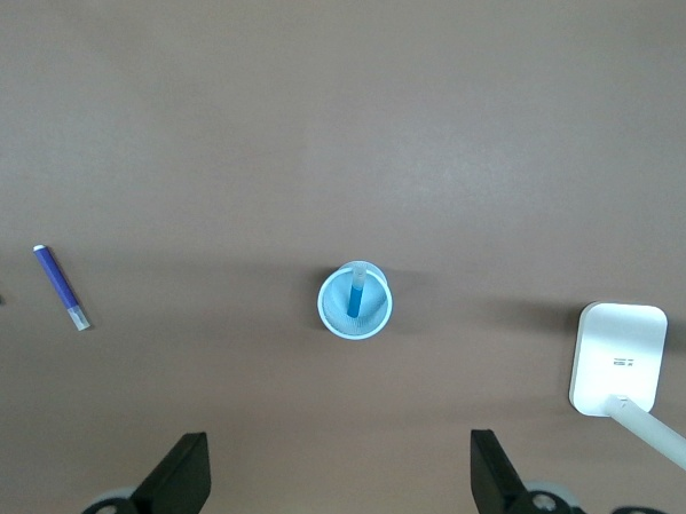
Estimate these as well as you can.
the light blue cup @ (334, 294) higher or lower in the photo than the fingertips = Higher.
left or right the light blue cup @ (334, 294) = Left.
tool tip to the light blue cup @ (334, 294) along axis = 17.3in.
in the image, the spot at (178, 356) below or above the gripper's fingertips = Above.
